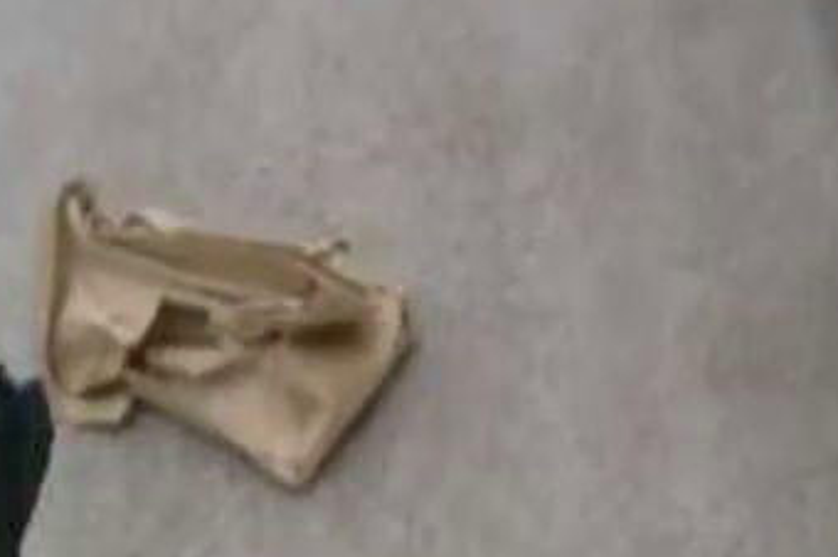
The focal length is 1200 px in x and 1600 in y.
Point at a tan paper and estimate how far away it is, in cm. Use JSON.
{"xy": [257, 341], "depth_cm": 49.2}
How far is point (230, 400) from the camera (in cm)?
49.4
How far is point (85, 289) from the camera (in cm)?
50.6
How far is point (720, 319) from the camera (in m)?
0.503
